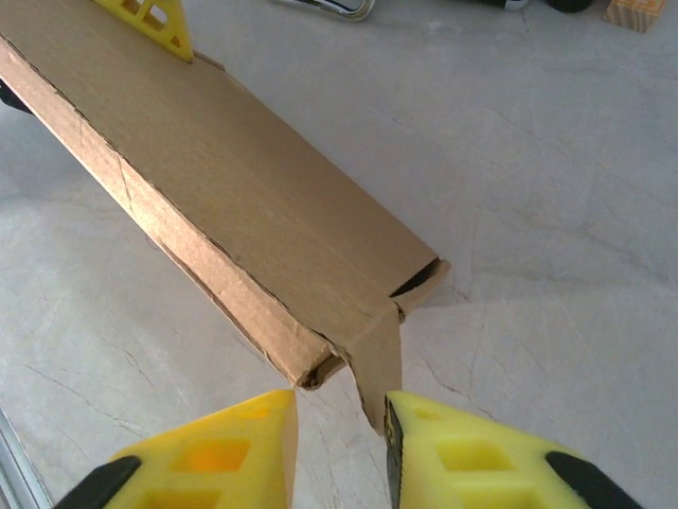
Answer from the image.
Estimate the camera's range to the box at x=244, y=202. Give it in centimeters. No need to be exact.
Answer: ~15 centimetres
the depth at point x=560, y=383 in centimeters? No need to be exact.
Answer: ~23 centimetres
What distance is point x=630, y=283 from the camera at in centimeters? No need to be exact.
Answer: ~24 centimetres
